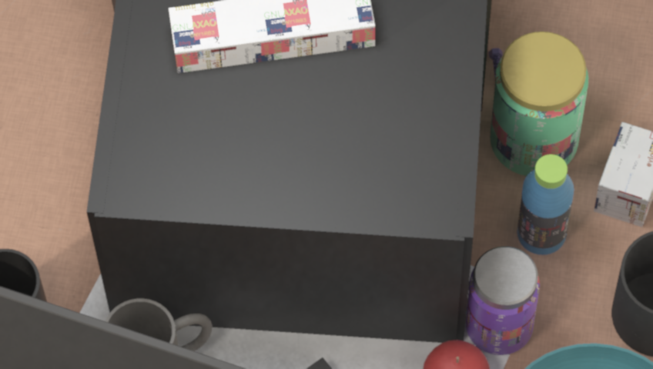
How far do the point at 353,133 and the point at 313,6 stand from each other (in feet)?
0.41

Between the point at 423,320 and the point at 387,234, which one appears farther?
the point at 423,320

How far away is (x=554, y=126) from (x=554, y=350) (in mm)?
220

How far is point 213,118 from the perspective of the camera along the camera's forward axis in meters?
2.22

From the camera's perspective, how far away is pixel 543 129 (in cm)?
235.5

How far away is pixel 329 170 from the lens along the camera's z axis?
219.6 cm

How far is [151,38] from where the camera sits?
226.1 cm

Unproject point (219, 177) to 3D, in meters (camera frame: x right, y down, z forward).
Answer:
(-0.096, -0.006, 2.194)

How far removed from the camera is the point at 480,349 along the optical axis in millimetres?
2359

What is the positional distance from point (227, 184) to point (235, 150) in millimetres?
36

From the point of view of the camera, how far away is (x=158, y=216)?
2.18m

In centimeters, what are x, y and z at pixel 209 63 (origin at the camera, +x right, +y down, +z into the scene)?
(-10.7, -11.2, 223.6)

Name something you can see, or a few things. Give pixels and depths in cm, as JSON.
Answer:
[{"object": "jar", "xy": [502, 300], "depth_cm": 225.6}]

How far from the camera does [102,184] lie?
219.2cm

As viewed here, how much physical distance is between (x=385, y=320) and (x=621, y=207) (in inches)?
10.56

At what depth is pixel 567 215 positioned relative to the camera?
2357 mm

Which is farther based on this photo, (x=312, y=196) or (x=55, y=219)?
(x=55, y=219)
